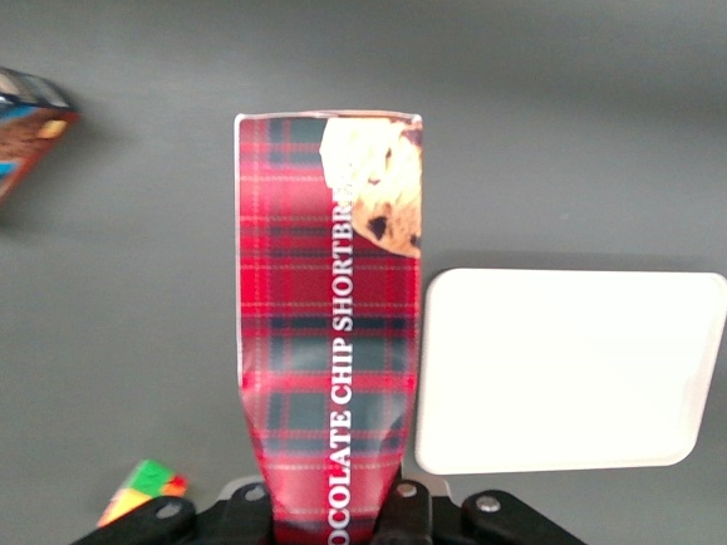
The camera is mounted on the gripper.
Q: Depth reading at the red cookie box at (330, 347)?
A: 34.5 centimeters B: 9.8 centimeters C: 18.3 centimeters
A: B: 9.8 centimeters
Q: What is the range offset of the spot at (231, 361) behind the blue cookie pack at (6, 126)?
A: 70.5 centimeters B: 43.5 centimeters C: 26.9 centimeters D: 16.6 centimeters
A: D: 16.6 centimeters
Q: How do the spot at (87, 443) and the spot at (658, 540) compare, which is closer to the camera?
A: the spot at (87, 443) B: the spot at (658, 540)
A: A: the spot at (87, 443)
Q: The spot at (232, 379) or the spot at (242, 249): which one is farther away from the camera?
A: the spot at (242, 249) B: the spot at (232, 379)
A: B: the spot at (232, 379)
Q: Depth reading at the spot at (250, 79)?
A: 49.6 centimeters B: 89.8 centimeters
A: A: 49.6 centimeters
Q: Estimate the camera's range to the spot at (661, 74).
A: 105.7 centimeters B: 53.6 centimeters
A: B: 53.6 centimeters
